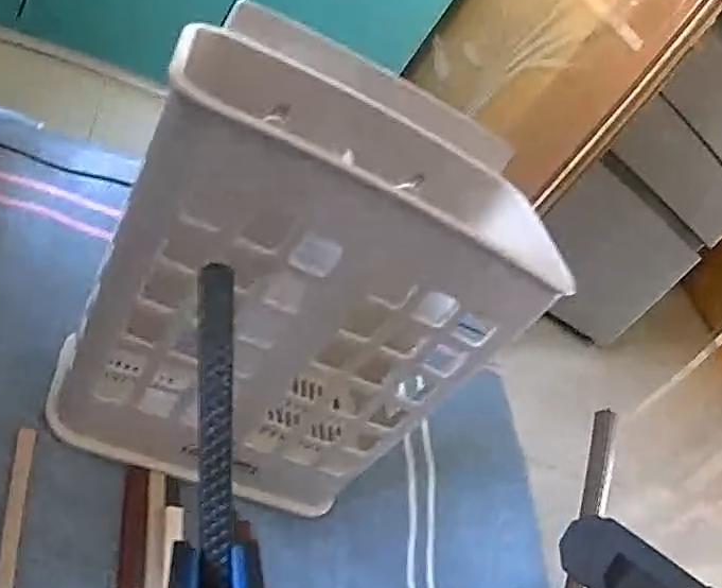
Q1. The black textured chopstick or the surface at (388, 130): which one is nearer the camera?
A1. the black textured chopstick

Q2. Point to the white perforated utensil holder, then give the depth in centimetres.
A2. (313, 267), 20.1 cm

